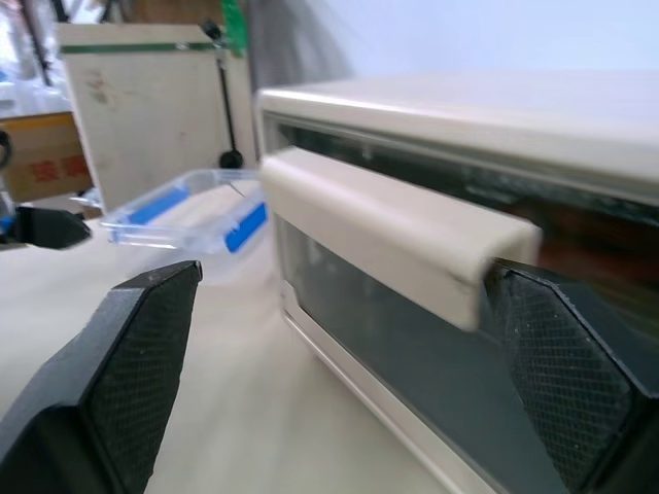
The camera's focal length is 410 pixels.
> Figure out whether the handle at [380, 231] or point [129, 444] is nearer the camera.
Point [129, 444] is closer.
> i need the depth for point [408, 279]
12.3 cm or so.
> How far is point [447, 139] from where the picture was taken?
Estimated at 14.6 cm.
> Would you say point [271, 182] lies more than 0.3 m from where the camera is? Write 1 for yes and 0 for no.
0
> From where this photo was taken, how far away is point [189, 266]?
It's 9.7 cm away.
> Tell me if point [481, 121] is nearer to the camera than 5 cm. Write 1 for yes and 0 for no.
0
